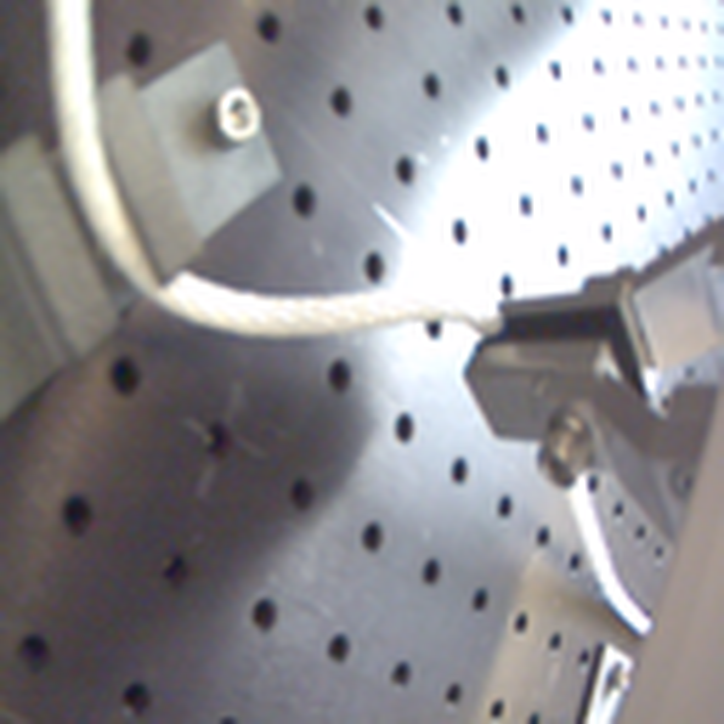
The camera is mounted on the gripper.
Tell me if point <212, 172> is farther away than point <579, 664>.
A. Yes B. No
B
Depth to point <658, 70>, please.
A. 27.7 centimetres B. 13.5 centimetres
A
Let me know the depth of point <647, 98>.
A. 103.0 centimetres B. 52.3 centimetres C. 26.5 centimetres
C
Quick check: how far is point <579, 664> from point <336, 421>?
A. 30.0 centimetres B. 21.1 centimetres C. 42.5 centimetres D. 14.9 centimetres
D
Seen from the camera, which is farther off, point <336, 421> or point <608, 144>?
A. point <608, 144> B. point <336, 421>
A
How far back from the lens is point <641, 166>?
A. 15.2 centimetres B. 75.2 centimetres C. 25.9 centimetres D. 44.2 centimetres
C
Distance between point <641, 166> and point <608, 144> please
A. 2.3 centimetres B. 3.3 centimetres
B
How far from point <647, 98> is point <212, 172>?
A. 10.7 centimetres B. 4.9 centimetres C. 23.2 centimetres
C
